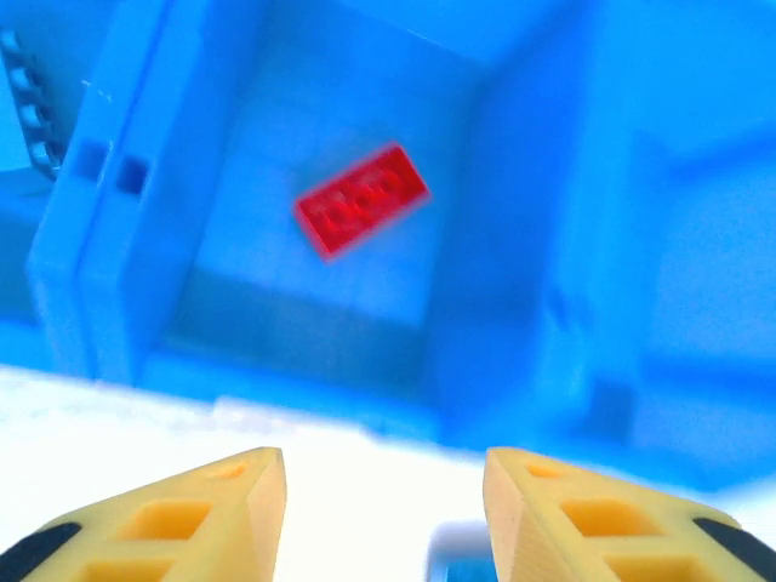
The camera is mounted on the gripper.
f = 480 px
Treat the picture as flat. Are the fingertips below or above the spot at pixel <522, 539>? above
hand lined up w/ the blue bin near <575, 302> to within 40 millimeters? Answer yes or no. no
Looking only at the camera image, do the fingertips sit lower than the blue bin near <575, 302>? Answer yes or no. yes
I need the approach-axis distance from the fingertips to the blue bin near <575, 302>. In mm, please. 83
